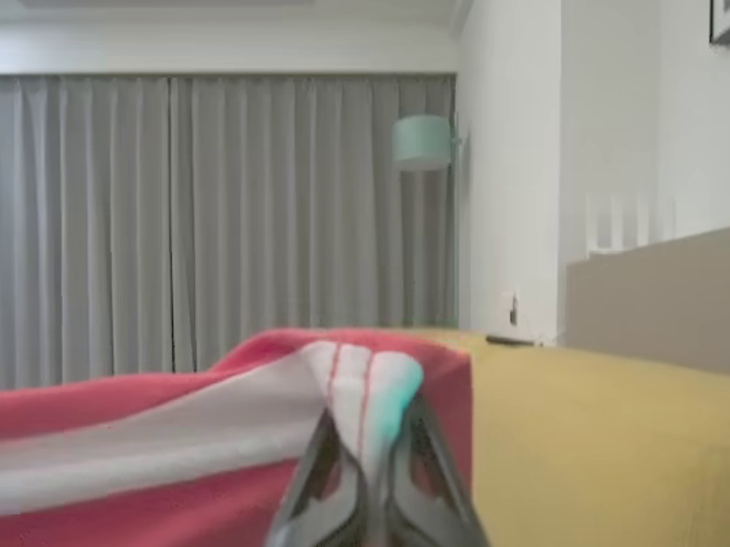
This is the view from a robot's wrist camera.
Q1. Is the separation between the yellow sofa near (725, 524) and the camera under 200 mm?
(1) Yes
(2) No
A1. (2) No

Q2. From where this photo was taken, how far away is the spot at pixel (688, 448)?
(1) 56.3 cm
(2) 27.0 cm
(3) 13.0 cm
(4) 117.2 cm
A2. (1) 56.3 cm

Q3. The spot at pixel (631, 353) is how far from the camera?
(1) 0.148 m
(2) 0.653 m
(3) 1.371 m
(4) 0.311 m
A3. (3) 1.371 m

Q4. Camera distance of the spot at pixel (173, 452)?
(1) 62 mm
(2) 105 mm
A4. (2) 105 mm

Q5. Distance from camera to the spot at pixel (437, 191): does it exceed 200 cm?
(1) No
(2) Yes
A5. (2) Yes

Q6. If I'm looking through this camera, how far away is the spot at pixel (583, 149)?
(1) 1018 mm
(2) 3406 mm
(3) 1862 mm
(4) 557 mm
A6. (3) 1862 mm

